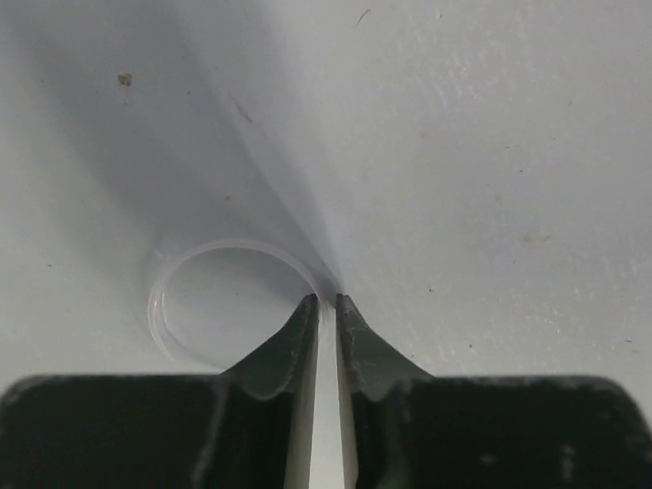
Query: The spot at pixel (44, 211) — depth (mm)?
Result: 137
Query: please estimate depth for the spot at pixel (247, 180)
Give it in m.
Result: 0.134
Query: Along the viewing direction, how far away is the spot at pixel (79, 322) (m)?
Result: 0.155
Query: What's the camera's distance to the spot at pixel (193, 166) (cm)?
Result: 13.2
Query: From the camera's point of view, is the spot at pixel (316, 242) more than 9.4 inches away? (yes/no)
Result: no
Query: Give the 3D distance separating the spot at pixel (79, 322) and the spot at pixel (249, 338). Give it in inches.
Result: 2.6
